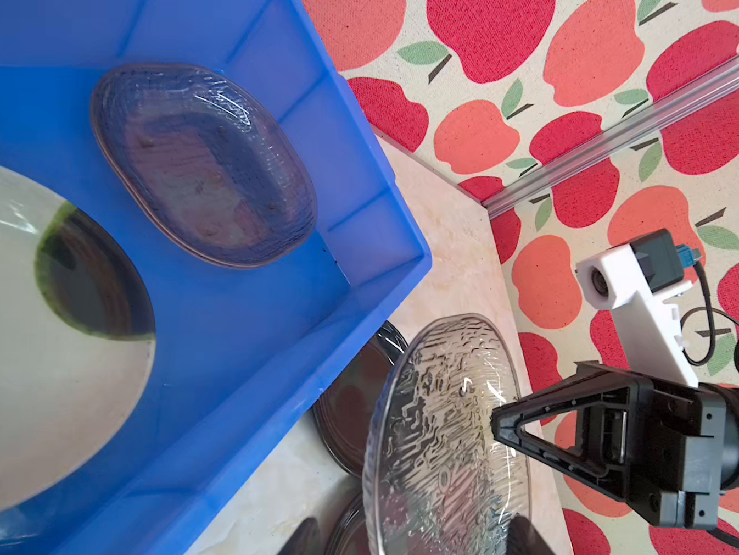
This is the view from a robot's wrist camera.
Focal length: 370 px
<question>What's the sideways direction that gets the gripper clear of the white plate at [23, 374]?</question>
<answer>right</answer>
<question>Would going 60 millimetres forward take the gripper's fingertips beyond the white plate at [23, 374]? Answer yes or no.</question>
<answer>no</answer>
